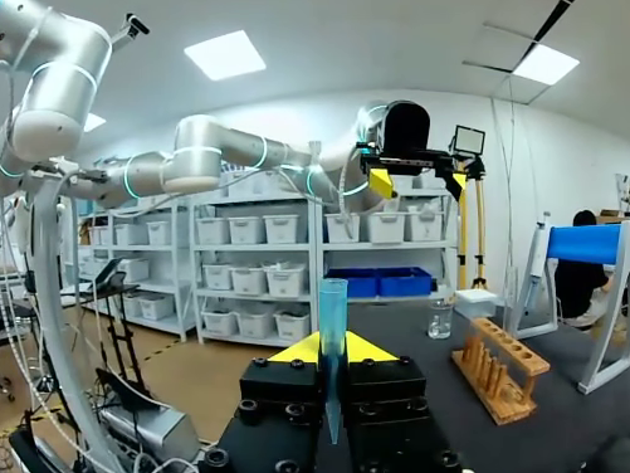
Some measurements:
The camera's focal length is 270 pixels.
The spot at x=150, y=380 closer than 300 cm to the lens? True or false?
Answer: true
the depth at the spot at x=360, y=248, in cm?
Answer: 204.4 cm
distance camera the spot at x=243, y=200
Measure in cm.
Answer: 225.0 cm
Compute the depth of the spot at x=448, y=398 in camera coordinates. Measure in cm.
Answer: 32.1 cm
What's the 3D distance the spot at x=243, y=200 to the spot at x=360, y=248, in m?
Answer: 1.079 m
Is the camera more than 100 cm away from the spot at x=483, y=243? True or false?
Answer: true
